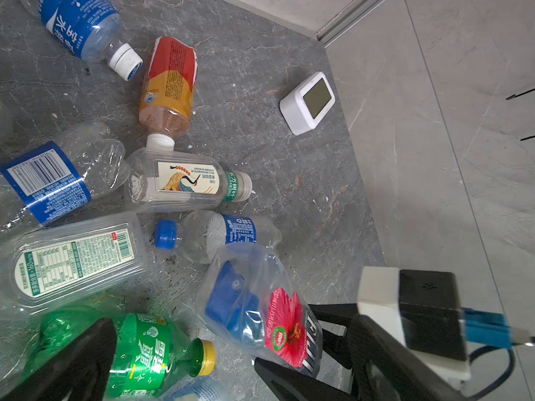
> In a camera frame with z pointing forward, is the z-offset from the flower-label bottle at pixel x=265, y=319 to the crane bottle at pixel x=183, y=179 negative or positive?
positive
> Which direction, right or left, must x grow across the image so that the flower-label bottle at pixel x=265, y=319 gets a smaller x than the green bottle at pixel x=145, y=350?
left
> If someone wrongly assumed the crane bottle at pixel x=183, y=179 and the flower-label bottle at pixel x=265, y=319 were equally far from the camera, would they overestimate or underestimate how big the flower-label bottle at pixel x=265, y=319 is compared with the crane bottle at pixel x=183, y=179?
overestimate
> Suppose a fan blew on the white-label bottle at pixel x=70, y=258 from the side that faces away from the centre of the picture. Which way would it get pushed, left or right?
right
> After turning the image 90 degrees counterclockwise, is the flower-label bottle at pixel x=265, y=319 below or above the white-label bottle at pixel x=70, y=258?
above
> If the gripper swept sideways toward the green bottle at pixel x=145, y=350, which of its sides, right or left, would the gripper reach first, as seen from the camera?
right
